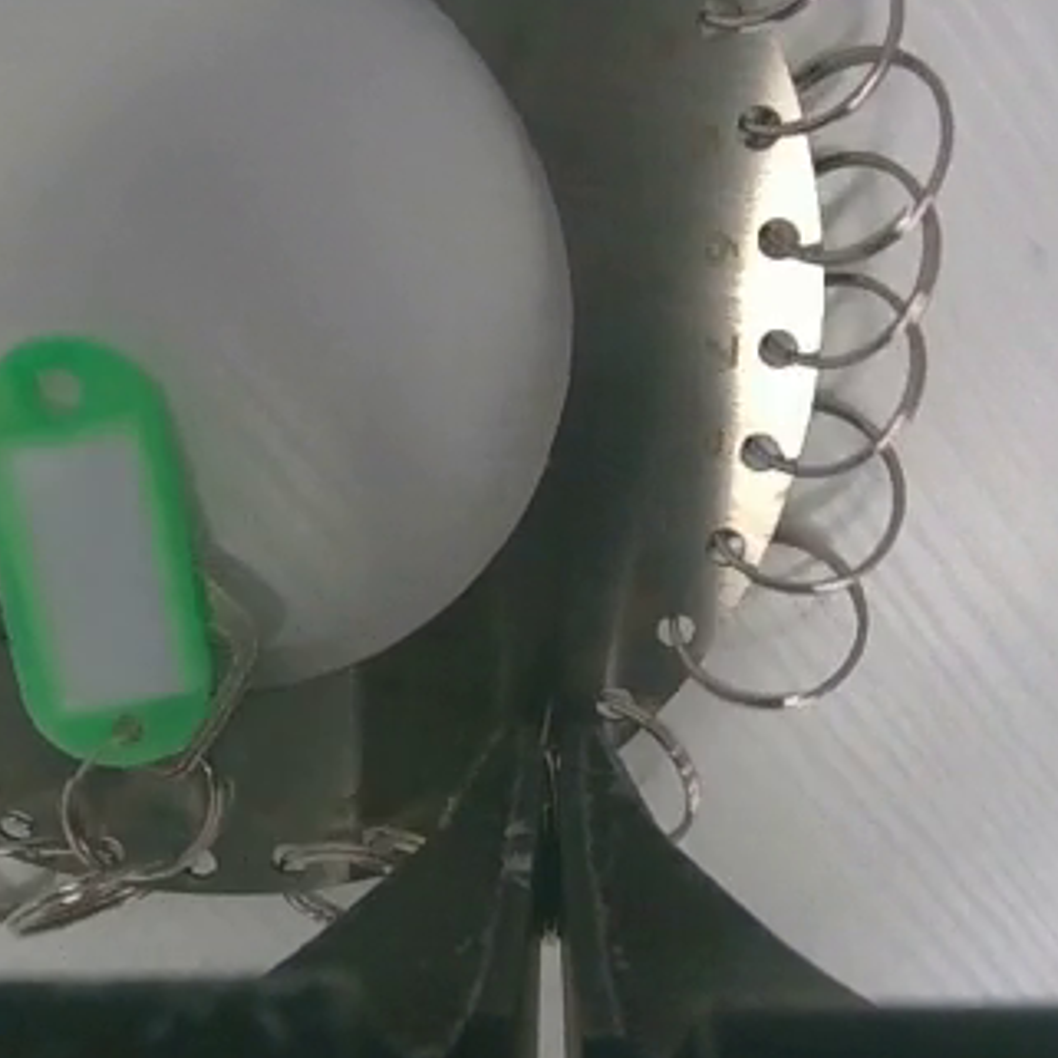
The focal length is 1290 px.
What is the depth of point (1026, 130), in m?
0.138
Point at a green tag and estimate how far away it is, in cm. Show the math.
Position in the image: (74, 446)
Edge pixels: (47, 342), (145, 762)
Size in pixels = sqrt((145 - 47)^2 + (762 - 342)^2) = 431 px
Real size: about 4.8 cm
Distance = focal length * real size / size in pixels = 1290 * 4.8 / 431 = 14.4 cm
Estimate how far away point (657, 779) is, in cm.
16.0
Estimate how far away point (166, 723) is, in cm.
14.7
